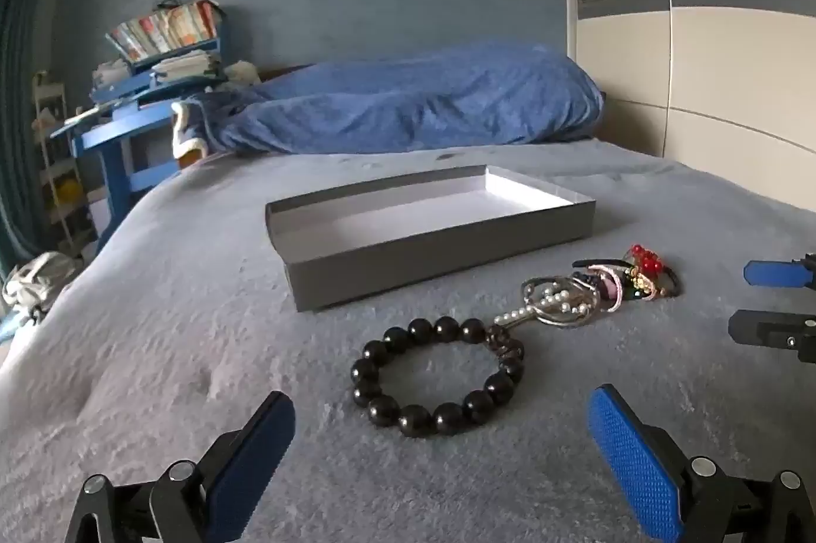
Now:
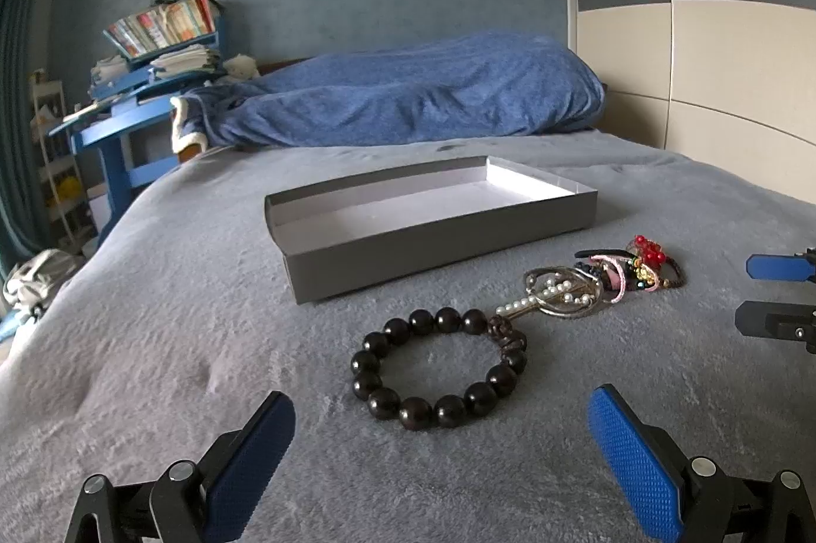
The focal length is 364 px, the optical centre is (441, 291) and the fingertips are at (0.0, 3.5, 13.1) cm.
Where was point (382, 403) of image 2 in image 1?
[381, 410]
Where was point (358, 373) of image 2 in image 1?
[357, 380]
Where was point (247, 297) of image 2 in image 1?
[248, 305]
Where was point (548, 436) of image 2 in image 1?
[544, 443]
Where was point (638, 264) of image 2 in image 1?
[635, 273]
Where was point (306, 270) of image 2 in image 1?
[306, 278]
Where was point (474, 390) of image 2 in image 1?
[472, 398]
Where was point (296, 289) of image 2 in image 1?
[297, 297]
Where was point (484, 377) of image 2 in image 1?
[482, 386]
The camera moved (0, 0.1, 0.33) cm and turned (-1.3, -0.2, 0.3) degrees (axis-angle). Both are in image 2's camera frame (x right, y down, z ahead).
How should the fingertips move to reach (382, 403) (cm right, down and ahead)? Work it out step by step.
In image 1: (381, 410)
Lens distortion: small
Corrected for the turn = (381, 410) rotated by (1.3, 0.2, -0.3) degrees = (383, 401)
Parallax in y = 401 − 403 = -2 px, too small to triangulate
Depth by eye ≈ 14.7 cm
Right of the camera ≈ -2.5 cm
Down from the camera ≈ 4.7 cm
Offset = (right, down, depth) − fingertips = (-2.5, 4.7, 14.7) − (0.0, 3.5, 13.1) = (-2.5, 1.2, 1.6) cm
Would closing now pinch that exact spot? maybe
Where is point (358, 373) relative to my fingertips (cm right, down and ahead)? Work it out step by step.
In image 1: (357, 380)
Lens distortion: small
Corrected for the turn = (357, 380) rotated by (1.3, 0.2, -0.3) degrees = (359, 372)
Parallax in x = 359 − 358 = 1 px, too small to triangulate
Depth by eye ≈ 16.6 cm
Right of the camera ≈ -4.0 cm
Down from the camera ≈ 3.9 cm
Offset = (right, down, depth) − fingertips = (-4.0, 3.9, 16.6) − (0.0, 3.5, 13.1) = (-4.0, 0.4, 3.5) cm
Would closing now pinch that exact spot? no
